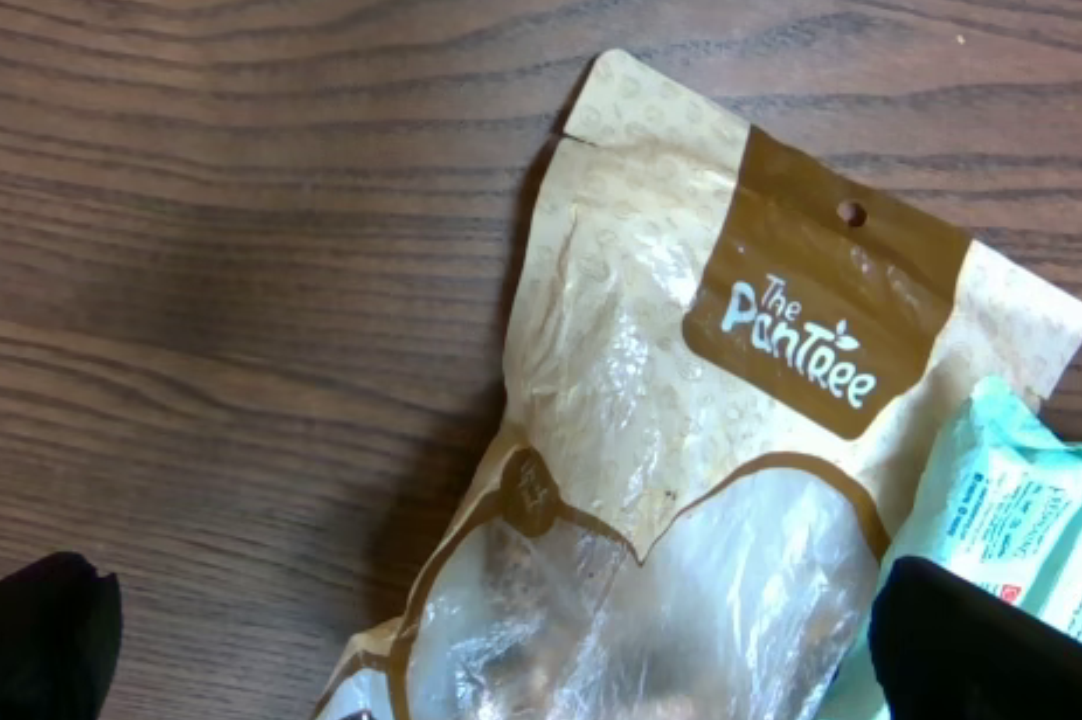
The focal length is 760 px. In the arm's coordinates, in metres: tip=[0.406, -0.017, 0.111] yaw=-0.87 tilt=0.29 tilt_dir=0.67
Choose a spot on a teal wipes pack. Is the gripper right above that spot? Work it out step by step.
Teal wipes pack: at (1069, 524)
Going straight down, the gripper lands at: (461, 383)
Error right in the picture ≈ 0.148 m
Error up in the picture ≈ -0.025 m
Picture right, in the arm's axes = (cos(yaw), sin(yaw)) = (cos(-0.87), sin(-0.87)) = (0.645, -0.764)
Picture up, in the arm's axes = (-sin(yaw), cos(yaw)) = (0.764, 0.645)
Move = error right × picture right + error up × picture up = 0.148 × (0.645, -0.764) + (-0.025) × (0.764, 0.645) = (0.076, -0.129) m
Target = tip + move = (0.406, -0.017) + (0.076, -0.129) = (0.482, -0.146) m
Distance to move = √(0.076² + (-0.129)²) = 0.150 m
Lined up (within 0.02 m)? 0.150 ≥ 0.02, so no
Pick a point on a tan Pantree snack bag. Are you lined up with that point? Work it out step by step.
Tan Pantree snack bag: at (763, 321)
Going straight down, the gripper lands at: (461, 383)
Error right in the picture ≈ 0.073 m
Error up in the picture ≈ 0.022 m
Picture right, in the arm's axes = (cos(yaw), sin(yaw)) = (cos(-0.87), sin(-0.87)) = (0.645, -0.764)
Picture up, in the arm's axes = (-sin(yaw), cos(yaw)) = (0.764, 0.645)
Move = error right × picture right + error up × picture up = 0.073 × (0.645, -0.764) + 0.022 × (0.764, 0.645) = (0.064, -0.042) m
Target = tip + move = (0.406, -0.017) + (0.064, -0.042) = (0.470, -0.059) m
Distance to move = √(0.064² + (-0.042)²) = 0.077 m
Lined up (within 0.02 m)? 0.077 ≥ 0.02, so no
